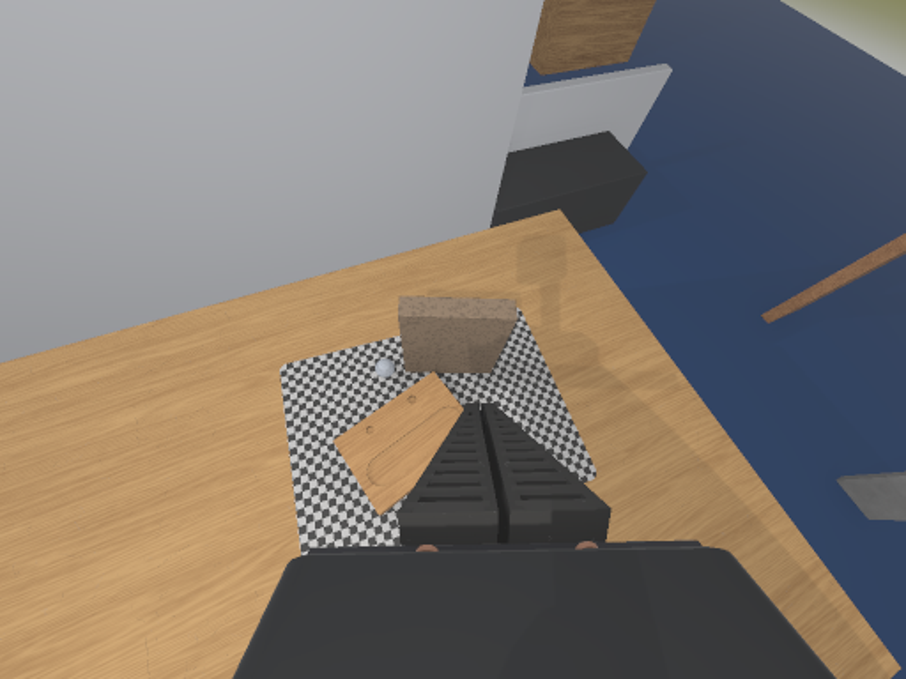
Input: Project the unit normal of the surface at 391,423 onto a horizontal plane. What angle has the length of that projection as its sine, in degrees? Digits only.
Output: 0
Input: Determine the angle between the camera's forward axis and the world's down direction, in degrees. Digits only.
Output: 27
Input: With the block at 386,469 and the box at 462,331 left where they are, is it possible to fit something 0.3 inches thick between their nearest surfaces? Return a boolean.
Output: true
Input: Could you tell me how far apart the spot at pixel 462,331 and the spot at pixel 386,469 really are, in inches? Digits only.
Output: 7.0
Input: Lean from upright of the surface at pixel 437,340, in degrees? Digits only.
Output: 0
